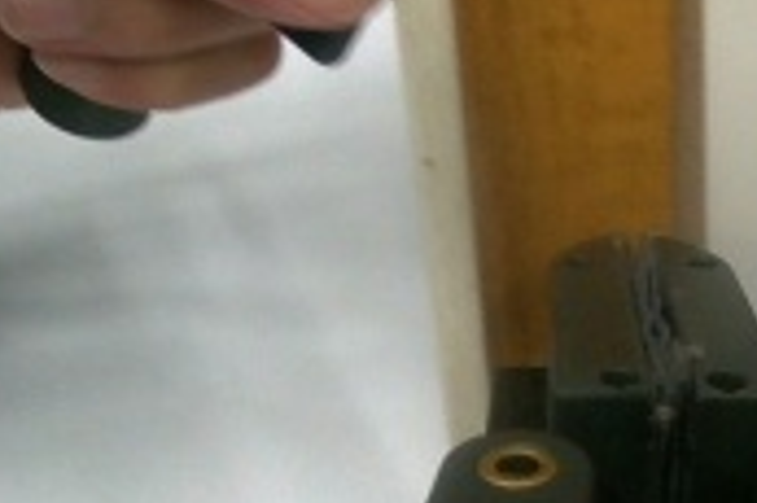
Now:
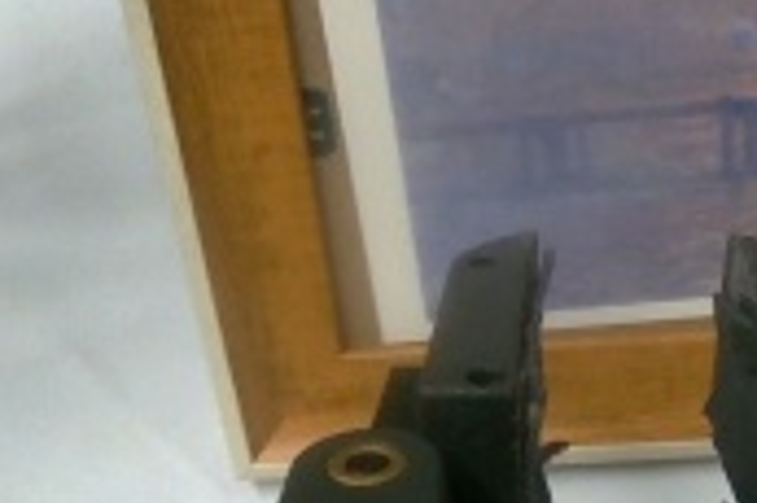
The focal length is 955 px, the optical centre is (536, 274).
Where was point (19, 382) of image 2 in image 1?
[285, 455]
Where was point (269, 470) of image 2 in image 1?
out of view
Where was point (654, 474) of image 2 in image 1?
out of view
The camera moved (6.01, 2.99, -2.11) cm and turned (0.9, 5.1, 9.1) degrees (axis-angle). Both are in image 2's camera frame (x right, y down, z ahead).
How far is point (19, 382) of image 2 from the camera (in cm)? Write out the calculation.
Match in image 1: (285, 455)
Lens distortion: small
Corrected for the turn = (285, 455) rotated by (-0.9, -5.1, -9.1) degrees = (225, 521)
Parallax in x = 225 - 19 = 206 px
Pixels from centre = 225 - 536 = -311 px
Depth = (focal length * move right - pixels from centre * move ahead) / parallax = (955 * 6.01 - (-311) * (-2.11)) / 206 = (5739.55 - 656.21) / 206 = 5083.34 / 206 = 24.7 cm
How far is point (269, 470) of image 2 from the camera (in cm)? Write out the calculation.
Match in image 1: out of view, so can't triangulate
Estimated depth: about 21.5 cm
